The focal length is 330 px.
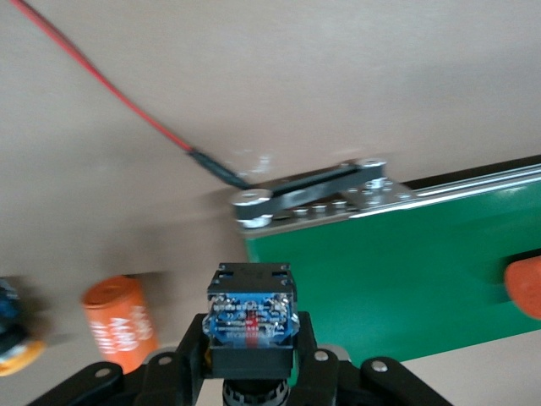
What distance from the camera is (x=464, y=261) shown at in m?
0.262

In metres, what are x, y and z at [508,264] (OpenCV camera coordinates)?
(0.194, 0.048, 0.268)

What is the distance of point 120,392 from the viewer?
0.344 ft

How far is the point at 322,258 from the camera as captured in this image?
24.5cm

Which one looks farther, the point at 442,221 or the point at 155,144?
the point at 155,144

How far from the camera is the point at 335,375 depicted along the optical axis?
0.341ft

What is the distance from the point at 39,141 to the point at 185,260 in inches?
6.00

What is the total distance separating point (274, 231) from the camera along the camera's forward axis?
0.233 m

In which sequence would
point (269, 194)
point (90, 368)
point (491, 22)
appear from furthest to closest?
point (491, 22)
point (269, 194)
point (90, 368)

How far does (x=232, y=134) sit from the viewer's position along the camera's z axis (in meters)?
0.271

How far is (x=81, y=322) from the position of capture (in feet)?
1.045

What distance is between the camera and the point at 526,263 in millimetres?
261

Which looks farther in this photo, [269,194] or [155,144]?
[155,144]

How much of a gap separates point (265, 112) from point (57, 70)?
15.8cm

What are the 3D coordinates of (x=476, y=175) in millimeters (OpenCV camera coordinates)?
(197, -30, 315)

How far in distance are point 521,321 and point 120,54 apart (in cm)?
40.2

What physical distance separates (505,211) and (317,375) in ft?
0.745

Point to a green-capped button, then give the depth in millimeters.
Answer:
[252,315], 128 millimeters

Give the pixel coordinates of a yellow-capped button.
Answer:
(13, 342)
